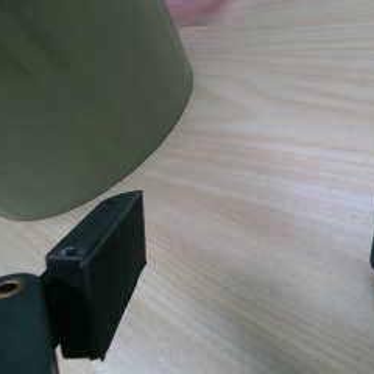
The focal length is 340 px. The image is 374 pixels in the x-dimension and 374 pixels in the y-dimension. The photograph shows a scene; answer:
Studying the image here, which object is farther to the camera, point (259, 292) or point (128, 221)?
point (259, 292)

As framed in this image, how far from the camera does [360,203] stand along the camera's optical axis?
0.390 ft

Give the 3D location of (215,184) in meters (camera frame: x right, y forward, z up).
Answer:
(0.014, 0.156, 0.001)

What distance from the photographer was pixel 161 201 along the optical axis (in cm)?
16.5

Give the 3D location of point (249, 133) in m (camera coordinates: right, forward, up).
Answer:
(0.032, 0.166, 0.027)

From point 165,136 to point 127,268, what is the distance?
11.7cm

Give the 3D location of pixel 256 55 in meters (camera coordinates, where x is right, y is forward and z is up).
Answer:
(0.043, 0.205, 0.081)

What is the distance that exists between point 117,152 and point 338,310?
0.125 metres

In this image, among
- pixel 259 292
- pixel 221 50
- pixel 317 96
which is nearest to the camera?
pixel 259 292

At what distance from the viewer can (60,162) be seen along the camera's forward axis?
0.165 m

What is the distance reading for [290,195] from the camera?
134 mm

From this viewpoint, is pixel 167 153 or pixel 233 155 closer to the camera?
pixel 233 155

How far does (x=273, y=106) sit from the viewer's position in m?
0.170

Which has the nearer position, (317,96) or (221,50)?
(317,96)

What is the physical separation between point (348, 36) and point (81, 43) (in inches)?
5.47

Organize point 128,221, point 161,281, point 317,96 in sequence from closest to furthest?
1. point 128,221
2. point 161,281
3. point 317,96

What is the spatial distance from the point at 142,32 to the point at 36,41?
0.048 meters

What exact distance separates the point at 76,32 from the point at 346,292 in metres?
0.135

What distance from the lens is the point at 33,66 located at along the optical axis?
0.133 m

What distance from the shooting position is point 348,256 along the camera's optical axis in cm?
11.0

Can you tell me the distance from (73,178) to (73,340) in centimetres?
11.5

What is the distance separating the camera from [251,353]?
0.106m

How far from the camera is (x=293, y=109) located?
163 mm
